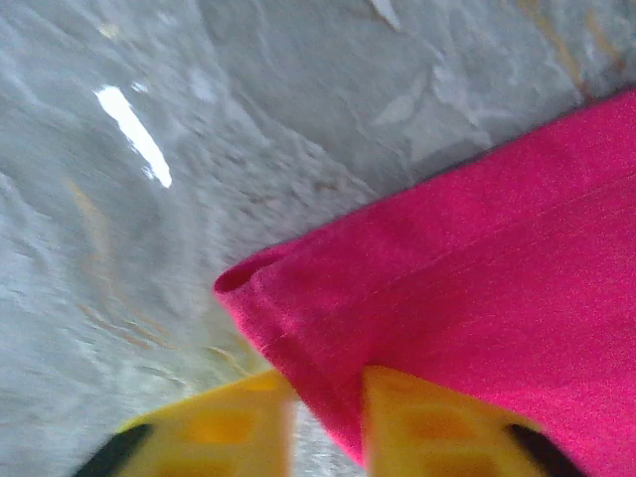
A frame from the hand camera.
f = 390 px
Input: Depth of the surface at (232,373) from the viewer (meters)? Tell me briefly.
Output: From where the picture was taken, the surface at (232,373) is about 0.089 meters away.
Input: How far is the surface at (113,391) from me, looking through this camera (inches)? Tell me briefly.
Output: The camera sees the surface at (113,391) at a depth of 3.5 inches.
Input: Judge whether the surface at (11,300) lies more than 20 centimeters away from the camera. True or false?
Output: false
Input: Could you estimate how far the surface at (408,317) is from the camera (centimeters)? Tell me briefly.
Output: In this image, the depth of the surface at (408,317) is roughly 7.8 centimeters.
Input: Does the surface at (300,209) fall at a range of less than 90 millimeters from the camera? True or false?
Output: true
